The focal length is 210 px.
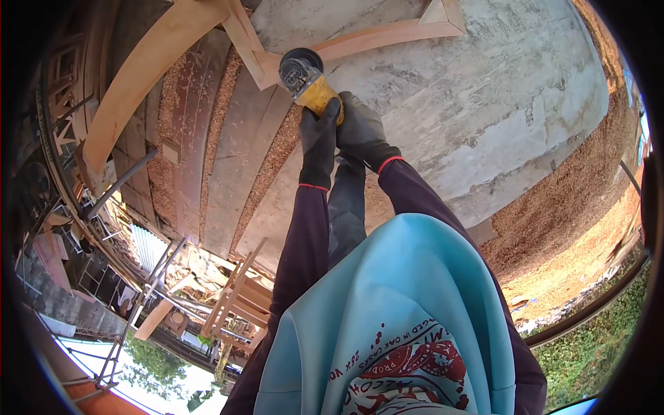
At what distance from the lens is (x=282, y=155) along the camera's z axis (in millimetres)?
1061

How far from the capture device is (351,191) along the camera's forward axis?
703mm

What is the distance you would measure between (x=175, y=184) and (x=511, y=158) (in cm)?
201.5

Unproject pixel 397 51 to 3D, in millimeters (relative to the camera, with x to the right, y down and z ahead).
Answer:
(137, -327, 353)

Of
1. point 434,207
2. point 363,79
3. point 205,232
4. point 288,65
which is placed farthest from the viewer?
point 205,232

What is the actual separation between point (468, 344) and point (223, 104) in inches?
47.68

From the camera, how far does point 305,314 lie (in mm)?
162

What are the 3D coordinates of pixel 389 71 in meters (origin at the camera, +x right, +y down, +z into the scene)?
(0.124, -0.292, 0.388)

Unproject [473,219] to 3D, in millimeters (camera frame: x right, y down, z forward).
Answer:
(464, 49, 592)

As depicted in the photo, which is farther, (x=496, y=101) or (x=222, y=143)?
(x=222, y=143)

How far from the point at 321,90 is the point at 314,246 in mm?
268

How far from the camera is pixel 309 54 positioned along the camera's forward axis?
13.77 inches

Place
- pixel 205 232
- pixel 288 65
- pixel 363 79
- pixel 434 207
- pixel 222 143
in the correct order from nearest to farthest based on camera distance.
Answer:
pixel 434 207, pixel 288 65, pixel 363 79, pixel 222 143, pixel 205 232

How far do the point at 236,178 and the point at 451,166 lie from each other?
1.149 metres

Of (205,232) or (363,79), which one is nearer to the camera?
(363,79)

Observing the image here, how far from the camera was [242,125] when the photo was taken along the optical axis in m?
0.955

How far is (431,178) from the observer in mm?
543

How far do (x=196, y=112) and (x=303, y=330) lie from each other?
1.222 metres

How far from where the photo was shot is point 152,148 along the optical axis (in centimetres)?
109.1

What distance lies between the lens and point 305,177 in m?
0.366

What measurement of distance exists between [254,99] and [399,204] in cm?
85.9

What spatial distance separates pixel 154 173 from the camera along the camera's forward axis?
1.243 metres

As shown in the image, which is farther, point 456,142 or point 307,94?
point 456,142
